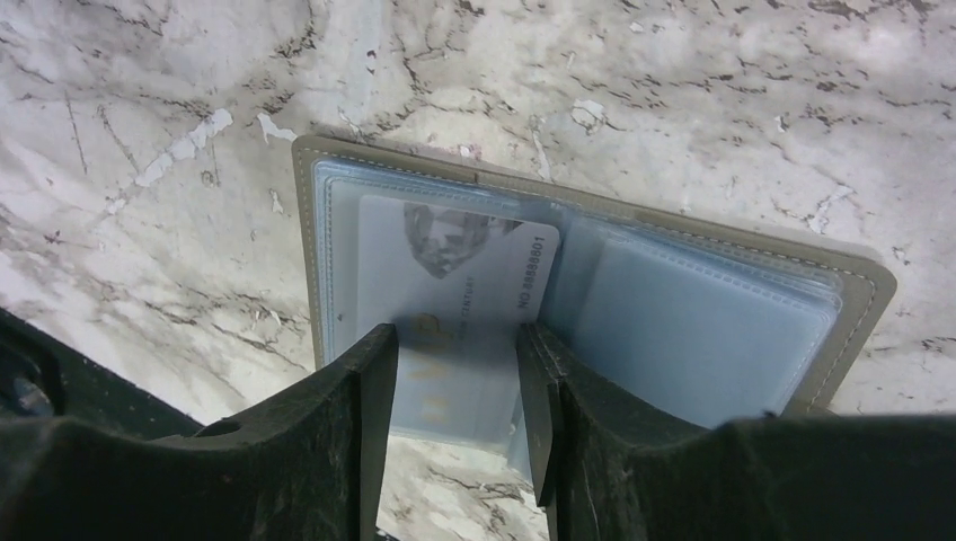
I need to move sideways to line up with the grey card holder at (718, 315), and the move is 64 mm to the right.
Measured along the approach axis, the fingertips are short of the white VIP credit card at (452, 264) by 9 mm.
